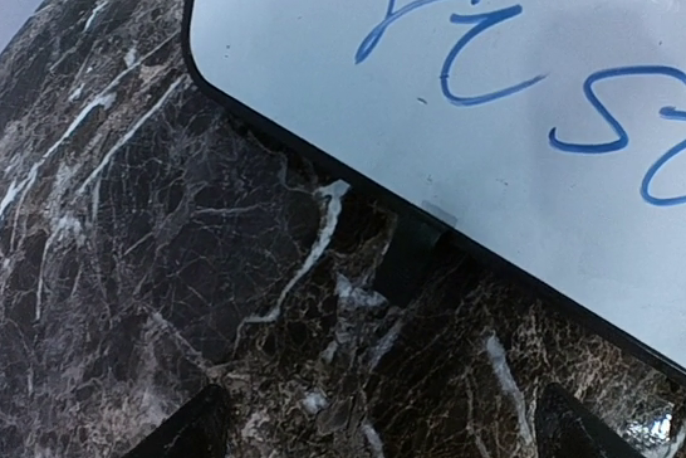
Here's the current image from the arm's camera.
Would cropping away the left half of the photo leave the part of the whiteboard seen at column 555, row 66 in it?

Yes.

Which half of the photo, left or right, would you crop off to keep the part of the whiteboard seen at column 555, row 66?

Left.

